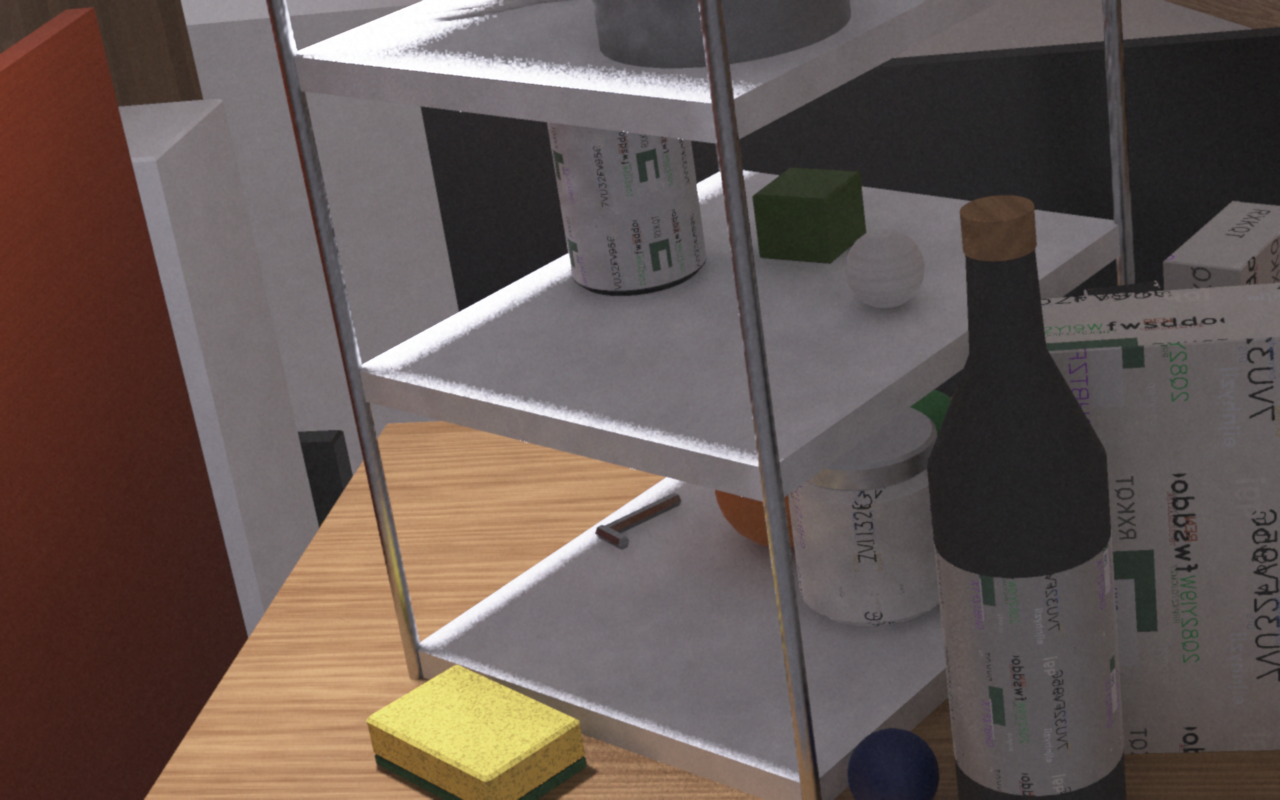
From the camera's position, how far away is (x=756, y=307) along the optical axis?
37.16 inches

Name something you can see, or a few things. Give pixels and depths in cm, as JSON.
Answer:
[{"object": "can", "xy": [627, 209], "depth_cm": 116.4}, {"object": "jar", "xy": [870, 529], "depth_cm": 114.0}]

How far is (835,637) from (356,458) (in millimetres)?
2247

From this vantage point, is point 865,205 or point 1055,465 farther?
point 865,205

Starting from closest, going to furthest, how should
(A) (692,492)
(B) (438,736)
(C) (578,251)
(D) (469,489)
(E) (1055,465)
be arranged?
1. (E) (1055,465)
2. (B) (438,736)
3. (C) (578,251)
4. (A) (692,492)
5. (D) (469,489)

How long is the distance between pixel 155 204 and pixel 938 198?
123.0cm

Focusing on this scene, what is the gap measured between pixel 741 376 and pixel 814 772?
191mm

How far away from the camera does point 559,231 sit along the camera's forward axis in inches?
67.01

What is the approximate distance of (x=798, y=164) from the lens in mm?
1643

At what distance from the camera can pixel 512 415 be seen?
3.544 feet

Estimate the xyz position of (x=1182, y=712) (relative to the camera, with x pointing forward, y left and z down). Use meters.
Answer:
(1.051, -0.256, 0.147)

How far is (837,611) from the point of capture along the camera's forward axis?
1.169m

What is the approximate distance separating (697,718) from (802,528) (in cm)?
11.9

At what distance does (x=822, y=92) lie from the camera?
962 millimetres

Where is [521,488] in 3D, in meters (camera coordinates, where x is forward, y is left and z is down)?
(1.418, 0.075, 0.056)

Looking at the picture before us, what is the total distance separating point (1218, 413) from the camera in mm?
983

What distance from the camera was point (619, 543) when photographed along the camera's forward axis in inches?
50.58

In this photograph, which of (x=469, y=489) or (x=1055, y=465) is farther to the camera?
(x=469, y=489)
